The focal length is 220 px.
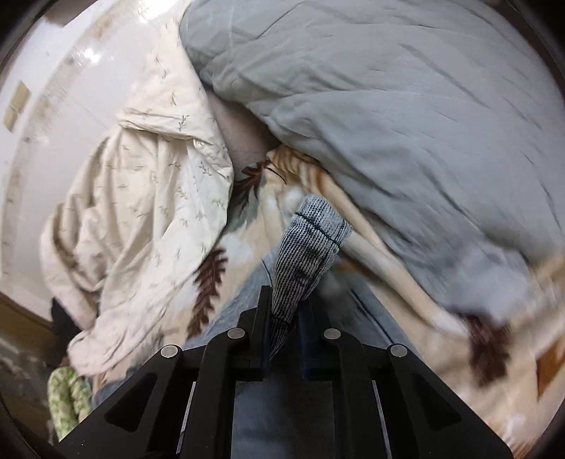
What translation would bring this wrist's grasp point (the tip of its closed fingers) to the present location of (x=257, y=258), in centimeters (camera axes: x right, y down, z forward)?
(-3.1, -0.6, 14.9)

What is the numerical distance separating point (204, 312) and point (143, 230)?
19.3 centimetres

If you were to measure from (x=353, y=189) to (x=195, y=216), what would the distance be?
0.25 m

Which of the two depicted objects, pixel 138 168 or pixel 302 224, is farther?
pixel 138 168

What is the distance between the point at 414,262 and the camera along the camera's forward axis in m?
0.16

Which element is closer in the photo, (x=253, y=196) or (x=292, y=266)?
(x=292, y=266)

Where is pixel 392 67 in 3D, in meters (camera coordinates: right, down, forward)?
(0.095, -0.143, 0.125)

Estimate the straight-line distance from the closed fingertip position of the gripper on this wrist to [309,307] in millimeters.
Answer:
37

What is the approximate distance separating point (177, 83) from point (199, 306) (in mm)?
336

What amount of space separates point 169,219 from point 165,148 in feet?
0.40

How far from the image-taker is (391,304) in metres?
0.16

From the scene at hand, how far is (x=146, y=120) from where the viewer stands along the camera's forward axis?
252mm

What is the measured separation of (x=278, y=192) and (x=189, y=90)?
0.21 m

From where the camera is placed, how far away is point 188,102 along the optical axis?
0.811 feet

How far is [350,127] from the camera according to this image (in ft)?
0.51

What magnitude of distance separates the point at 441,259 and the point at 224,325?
0.18 m

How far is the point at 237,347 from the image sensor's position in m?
0.07

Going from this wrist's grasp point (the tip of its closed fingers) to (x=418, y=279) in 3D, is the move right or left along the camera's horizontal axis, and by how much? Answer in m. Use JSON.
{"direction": "right", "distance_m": 0.112}

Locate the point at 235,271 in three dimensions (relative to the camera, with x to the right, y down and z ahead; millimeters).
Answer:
(-61, 49, 288)

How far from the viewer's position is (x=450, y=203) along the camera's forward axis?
0.398 ft

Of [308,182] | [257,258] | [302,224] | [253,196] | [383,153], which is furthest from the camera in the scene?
[253,196]

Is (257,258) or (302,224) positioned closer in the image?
(302,224)

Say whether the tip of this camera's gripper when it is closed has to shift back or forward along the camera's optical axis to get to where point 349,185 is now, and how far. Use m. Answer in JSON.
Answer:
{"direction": "forward", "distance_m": 0.051}

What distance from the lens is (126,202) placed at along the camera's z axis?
1.136 feet

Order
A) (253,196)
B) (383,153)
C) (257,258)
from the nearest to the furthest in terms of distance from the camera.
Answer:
(383,153) → (257,258) → (253,196)

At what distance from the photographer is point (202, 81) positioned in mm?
261

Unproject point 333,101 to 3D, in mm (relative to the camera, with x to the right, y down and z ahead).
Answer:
(45, -115, 157)
